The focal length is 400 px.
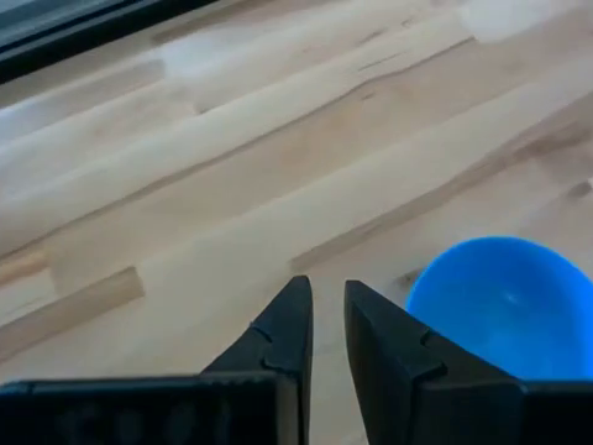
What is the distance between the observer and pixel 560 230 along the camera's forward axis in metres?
0.279

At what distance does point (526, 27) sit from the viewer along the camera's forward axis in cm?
33.0

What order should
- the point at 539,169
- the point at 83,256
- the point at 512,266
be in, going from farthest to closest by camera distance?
the point at 539,169, the point at 83,256, the point at 512,266

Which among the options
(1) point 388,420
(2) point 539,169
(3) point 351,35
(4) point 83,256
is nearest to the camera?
(1) point 388,420

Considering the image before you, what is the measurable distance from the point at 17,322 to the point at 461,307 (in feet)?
0.951

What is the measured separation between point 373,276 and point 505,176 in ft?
0.408

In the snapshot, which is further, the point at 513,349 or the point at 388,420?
the point at 513,349

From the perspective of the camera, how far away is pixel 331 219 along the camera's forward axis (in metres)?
0.281

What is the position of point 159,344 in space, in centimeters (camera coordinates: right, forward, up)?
(-8.8, 25.5, -7.8)

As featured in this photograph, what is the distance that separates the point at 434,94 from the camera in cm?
31.1

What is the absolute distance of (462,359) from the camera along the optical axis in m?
0.064

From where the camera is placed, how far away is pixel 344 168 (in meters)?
0.292

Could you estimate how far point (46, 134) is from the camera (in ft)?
0.985

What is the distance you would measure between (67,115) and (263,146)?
154 mm

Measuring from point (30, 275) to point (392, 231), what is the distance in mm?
249

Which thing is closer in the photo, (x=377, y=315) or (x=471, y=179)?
(x=377, y=315)

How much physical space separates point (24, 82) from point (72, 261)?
0.517 ft

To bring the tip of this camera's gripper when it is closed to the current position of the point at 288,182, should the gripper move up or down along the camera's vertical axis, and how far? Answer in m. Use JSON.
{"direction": "up", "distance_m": 0.049}

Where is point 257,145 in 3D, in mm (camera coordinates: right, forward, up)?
(-29, 298, 57)

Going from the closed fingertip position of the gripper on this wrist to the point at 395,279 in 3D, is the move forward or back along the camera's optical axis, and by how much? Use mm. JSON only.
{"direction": "forward", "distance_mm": 159}

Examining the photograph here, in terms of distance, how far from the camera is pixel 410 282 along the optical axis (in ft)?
0.878

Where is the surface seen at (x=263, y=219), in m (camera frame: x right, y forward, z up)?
(-0.023, 0.280, 0.002)

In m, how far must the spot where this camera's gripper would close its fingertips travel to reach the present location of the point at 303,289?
0.015

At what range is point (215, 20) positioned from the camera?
0.332m

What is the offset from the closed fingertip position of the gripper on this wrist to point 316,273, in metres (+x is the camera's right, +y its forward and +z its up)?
(0.004, 0.160, -0.014)

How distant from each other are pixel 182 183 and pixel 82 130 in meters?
0.091
